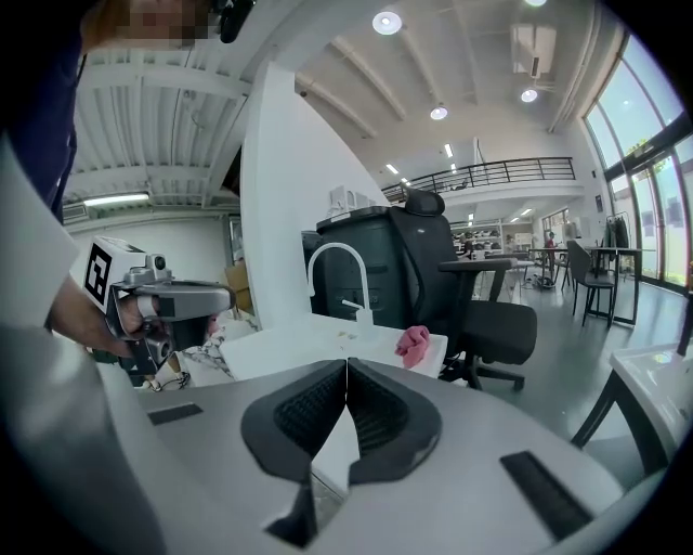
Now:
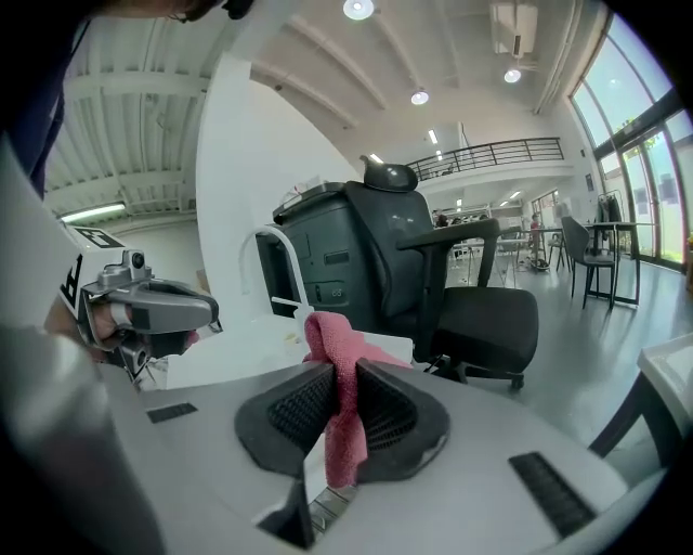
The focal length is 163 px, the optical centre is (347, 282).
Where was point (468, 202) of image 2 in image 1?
[479, 216]
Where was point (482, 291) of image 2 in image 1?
[492, 304]
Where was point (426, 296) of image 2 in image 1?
[457, 307]
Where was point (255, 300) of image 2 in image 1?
[294, 300]
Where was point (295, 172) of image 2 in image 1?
[321, 181]
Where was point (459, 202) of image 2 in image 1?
[471, 216]
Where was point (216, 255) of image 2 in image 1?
[268, 258]
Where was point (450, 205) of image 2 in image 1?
[462, 218]
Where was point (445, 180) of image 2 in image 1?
[459, 194]
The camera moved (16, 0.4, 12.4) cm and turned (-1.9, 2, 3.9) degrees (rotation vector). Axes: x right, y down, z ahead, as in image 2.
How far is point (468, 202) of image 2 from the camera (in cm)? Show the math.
Match in image 1: (479, 216)
Lens distortion: too large to triangulate
Depth by eye ≈ 465.1 cm
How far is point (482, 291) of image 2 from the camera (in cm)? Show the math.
Match in image 1: (492, 304)
Lens distortion: too large to triangulate
Depth by eye ≈ 61.0 cm
